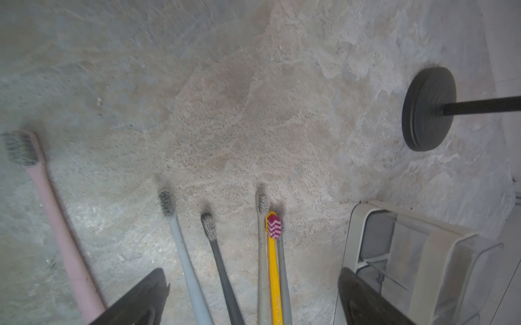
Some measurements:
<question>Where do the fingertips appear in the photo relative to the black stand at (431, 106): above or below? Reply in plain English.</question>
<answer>In the photo, the fingertips are below the black stand at (431, 106).</answer>
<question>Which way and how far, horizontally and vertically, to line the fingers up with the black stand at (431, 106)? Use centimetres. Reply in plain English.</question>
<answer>The end effector points straight at the black stand at (431, 106) after shifting 25.1 centimeters right and 4.8 centimeters up.</answer>
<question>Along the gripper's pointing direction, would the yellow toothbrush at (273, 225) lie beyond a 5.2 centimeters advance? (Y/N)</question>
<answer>Y</answer>
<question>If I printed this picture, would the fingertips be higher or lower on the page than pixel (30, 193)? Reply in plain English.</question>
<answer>In the picture, the fingertips appear lower than pixel (30, 193).</answer>
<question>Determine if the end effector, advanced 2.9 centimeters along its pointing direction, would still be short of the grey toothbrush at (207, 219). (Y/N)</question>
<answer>Y</answer>
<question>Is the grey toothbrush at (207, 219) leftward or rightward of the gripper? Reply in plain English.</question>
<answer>Relative to my fingers, the grey toothbrush at (207, 219) is on my left.</answer>
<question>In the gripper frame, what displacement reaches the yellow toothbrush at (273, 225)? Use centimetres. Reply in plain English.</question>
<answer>The TCP reaches the yellow toothbrush at (273, 225) after a tool-frame translation of 2.0 centimeters right, 3.8 centimeters down and 7.5 centimeters forward.</answer>
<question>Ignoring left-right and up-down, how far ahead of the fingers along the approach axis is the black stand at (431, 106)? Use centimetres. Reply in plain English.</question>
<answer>Only counting the approach direction, the black stand at (431, 106) is forward of the fingertip plane by 20.3 centimeters.</answer>
